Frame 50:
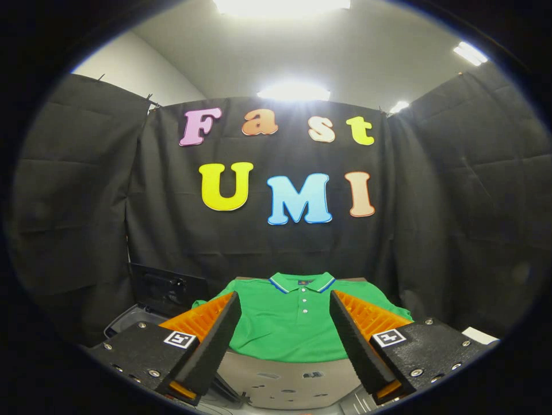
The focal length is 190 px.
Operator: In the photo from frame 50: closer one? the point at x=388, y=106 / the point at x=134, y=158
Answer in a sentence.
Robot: The point at x=134, y=158 is closer.
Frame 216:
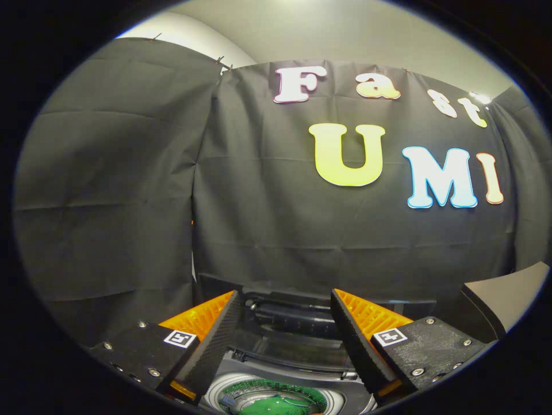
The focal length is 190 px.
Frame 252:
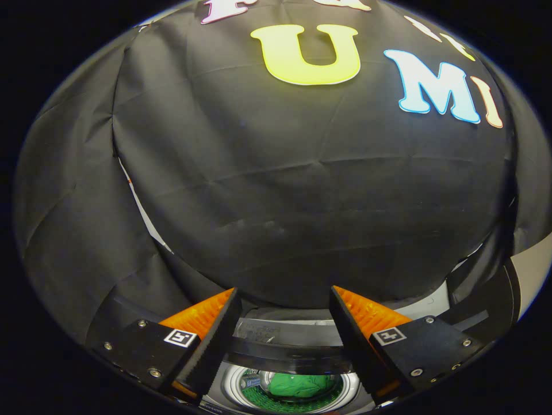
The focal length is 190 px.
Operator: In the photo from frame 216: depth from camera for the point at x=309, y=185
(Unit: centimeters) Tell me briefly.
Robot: Roughly 74.6 cm.
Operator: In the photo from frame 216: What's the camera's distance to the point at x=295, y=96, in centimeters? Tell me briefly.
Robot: Approximately 79.9 cm.
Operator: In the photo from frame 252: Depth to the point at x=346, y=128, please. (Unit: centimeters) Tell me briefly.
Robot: Depth: 48.3 cm.
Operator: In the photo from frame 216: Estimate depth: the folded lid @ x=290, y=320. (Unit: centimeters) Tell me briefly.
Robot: Close to 21.3 cm.
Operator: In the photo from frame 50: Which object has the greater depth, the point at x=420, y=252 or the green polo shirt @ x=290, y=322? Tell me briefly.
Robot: Looks like the point at x=420, y=252.
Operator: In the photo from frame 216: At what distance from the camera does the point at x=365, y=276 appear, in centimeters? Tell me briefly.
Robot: 65.5 cm from the camera.
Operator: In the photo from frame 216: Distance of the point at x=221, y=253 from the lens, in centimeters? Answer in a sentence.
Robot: It's about 72.5 cm away.
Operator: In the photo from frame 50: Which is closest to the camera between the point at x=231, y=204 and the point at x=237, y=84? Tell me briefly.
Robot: The point at x=231, y=204.
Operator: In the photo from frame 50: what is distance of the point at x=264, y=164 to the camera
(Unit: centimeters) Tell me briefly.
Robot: 110.3 cm.
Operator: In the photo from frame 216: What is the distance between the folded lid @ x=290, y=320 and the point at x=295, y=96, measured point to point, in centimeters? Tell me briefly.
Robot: approx 101.2 cm
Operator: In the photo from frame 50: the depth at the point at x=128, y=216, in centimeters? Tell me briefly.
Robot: 90.7 cm from the camera.
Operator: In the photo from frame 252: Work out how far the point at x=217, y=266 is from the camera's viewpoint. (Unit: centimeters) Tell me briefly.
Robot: Approximately 69.4 cm.
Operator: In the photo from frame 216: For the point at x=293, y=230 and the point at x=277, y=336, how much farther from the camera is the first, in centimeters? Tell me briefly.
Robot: 50.5 cm behind.
